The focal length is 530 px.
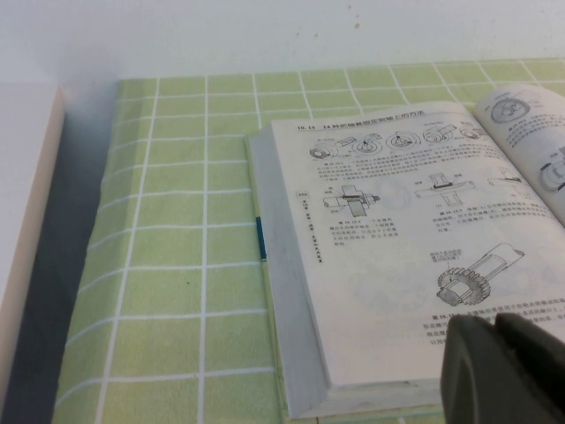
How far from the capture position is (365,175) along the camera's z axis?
392 millimetres

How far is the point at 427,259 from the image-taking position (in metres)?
0.311

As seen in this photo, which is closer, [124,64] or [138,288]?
[138,288]

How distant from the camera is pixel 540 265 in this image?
11.81 inches

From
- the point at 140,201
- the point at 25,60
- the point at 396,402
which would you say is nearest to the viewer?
the point at 396,402

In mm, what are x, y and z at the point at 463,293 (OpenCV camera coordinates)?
(99, 40, 287)

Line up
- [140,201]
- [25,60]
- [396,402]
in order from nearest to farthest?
[396,402] < [140,201] < [25,60]

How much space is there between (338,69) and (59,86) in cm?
31.2

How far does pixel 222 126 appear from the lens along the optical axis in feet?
1.681

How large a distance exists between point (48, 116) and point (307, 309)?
15.17 inches

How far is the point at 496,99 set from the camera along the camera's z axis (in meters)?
0.486

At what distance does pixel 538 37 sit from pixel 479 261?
446 millimetres

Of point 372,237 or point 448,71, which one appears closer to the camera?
point 372,237

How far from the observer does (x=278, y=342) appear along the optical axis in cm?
29.0

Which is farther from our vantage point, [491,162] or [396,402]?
[491,162]

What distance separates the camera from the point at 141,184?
1.380 feet

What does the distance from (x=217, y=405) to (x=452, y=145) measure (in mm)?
278

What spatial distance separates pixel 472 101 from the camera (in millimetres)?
562

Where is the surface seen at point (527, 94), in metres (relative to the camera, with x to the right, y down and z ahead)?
(0.220, -0.110, 0.475)

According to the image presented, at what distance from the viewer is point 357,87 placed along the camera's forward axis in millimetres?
584

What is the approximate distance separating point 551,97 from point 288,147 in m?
0.241

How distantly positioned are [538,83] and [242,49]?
0.330m

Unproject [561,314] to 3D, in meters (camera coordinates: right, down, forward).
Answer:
(0.142, 0.048, 0.271)
